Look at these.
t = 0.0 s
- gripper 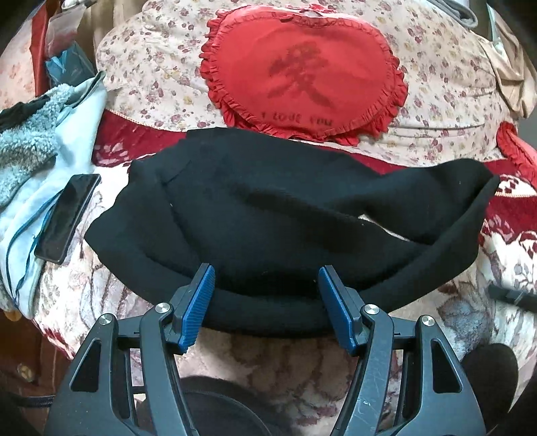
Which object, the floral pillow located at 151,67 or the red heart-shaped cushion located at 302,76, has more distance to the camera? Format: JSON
{"result": "floral pillow"}

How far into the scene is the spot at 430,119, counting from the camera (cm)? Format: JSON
{"result_cm": 36.8}

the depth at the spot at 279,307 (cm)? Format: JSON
{"result_cm": 11.8}

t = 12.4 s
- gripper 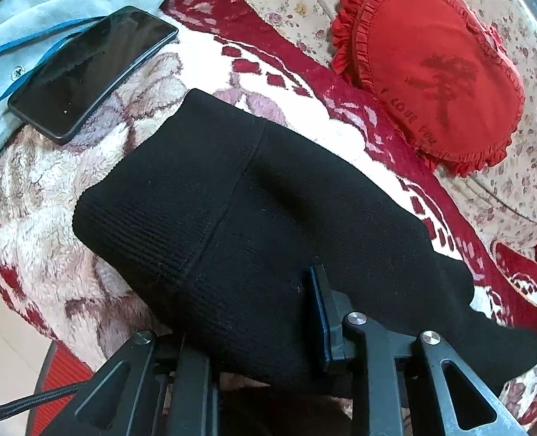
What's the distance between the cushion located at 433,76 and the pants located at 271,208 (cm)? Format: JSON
{"result_cm": 36.6}

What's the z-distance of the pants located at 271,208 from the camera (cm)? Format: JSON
{"result_cm": 12.1}

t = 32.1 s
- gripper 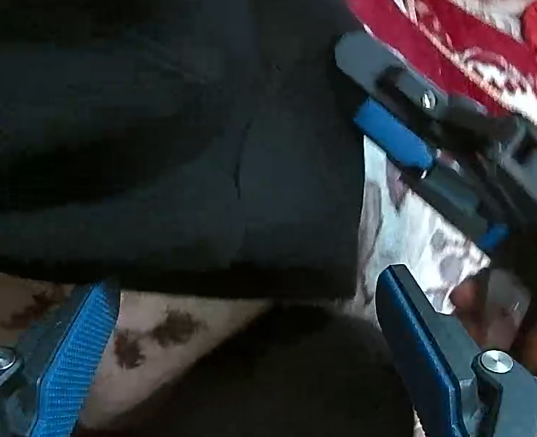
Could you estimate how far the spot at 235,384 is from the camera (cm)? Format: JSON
{"result_cm": 20.2}

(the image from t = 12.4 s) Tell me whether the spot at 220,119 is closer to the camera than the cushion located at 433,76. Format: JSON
{"result": true}

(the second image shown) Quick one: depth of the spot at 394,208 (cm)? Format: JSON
{"result_cm": 15.2}

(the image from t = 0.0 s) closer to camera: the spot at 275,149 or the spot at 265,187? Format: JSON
{"result": "spot at 265,187"}

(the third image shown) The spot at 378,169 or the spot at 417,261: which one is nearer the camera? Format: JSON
{"result": "spot at 378,169"}

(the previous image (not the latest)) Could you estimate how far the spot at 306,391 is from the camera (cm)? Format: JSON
{"result_cm": 8.0}

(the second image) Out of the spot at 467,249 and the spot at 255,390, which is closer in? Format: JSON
{"result": "spot at 255,390"}

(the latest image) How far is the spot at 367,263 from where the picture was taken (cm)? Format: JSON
{"result_cm": 28.9}

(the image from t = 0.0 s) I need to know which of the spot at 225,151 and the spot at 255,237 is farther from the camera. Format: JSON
{"result": "spot at 225,151"}

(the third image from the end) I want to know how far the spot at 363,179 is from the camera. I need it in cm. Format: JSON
{"result_cm": 22.0}

